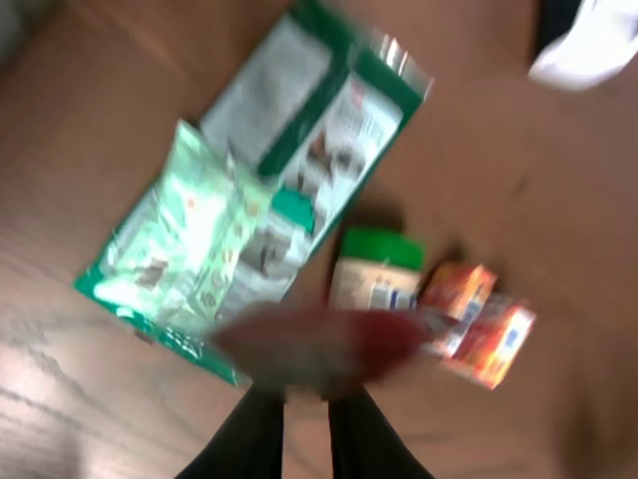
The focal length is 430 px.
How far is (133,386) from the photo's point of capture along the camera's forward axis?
1.026 ft

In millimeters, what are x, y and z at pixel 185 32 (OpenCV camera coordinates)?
(-102, -157, 323)

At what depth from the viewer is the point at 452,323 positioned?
0.38m

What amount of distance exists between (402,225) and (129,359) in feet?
0.83

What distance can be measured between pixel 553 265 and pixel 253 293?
1.100 feet

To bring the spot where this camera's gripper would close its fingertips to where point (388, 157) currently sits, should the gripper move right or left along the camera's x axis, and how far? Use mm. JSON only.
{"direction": "right", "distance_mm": 67}

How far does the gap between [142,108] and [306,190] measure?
137mm

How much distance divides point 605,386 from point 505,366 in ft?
0.71

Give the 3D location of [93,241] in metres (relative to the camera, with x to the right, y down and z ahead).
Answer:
(-0.161, 0.001, 0.300)

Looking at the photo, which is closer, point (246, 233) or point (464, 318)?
point (246, 233)

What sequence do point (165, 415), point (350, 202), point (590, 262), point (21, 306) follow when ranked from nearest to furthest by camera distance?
1. point (21, 306)
2. point (165, 415)
3. point (350, 202)
4. point (590, 262)

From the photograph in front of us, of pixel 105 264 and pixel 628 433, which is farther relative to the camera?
pixel 628 433

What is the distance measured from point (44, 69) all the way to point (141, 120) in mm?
69

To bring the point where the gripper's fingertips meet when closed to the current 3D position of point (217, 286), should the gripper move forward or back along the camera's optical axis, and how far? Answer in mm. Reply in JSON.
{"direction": "forward", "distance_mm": 206}

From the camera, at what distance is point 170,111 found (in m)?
0.32

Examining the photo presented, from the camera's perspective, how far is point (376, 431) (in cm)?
6.6

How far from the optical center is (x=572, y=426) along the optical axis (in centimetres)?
48.8

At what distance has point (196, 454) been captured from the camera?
0.33 m

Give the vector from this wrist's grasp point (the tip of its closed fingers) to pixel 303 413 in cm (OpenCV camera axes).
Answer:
(-0.9, 11.4, 27.1)

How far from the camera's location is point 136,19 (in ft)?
1.01

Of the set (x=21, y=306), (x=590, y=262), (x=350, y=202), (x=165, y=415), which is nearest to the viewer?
(x=21, y=306)

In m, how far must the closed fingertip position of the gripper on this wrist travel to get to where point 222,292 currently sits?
0.22

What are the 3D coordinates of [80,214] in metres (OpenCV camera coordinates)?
(-0.169, -0.017, 0.297)

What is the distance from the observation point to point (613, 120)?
0.51 meters

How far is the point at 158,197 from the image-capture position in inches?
11.36

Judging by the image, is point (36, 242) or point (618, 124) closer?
point (36, 242)

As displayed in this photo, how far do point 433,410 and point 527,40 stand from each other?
387 millimetres
